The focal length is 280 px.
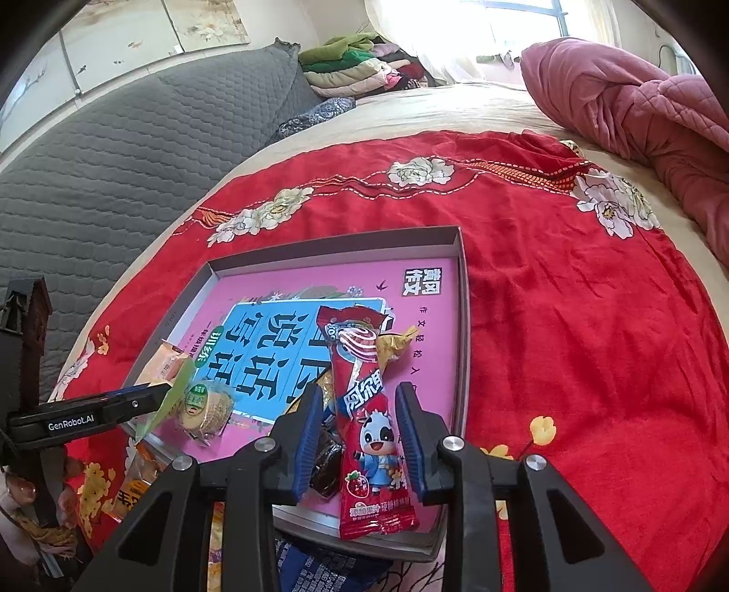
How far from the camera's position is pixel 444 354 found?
0.565 feet

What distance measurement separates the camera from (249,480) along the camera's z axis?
0.061 metres

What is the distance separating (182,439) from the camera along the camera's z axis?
0.182 m

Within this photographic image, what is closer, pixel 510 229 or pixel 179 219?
pixel 510 229

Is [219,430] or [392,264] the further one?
[392,264]

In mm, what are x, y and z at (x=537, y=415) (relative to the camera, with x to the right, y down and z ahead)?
(99, 55, 128)

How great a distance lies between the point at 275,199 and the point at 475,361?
1.379 feet

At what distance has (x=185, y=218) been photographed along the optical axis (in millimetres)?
633

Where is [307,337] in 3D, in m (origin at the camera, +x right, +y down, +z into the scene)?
(-0.043, 0.015, 0.218)

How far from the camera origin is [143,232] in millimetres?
594

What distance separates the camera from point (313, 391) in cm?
11.1

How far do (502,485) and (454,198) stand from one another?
294mm

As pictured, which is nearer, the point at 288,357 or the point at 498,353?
the point at 498,353

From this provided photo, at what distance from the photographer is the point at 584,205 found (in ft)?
0.713

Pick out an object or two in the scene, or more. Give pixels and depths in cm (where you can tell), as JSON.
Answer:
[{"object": "dark wrapped sweet", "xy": [326, 465], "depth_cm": 12.3}, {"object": "pink quilt", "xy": [638, 91]}, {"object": "grey padded headboard", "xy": [114, 150]}, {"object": "red strawberry packet", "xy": [365, 410], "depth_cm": 12.2}]

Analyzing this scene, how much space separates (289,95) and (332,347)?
5.218 ft

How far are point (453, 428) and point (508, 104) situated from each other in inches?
37.31

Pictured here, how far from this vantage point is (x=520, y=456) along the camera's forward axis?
0.117 m
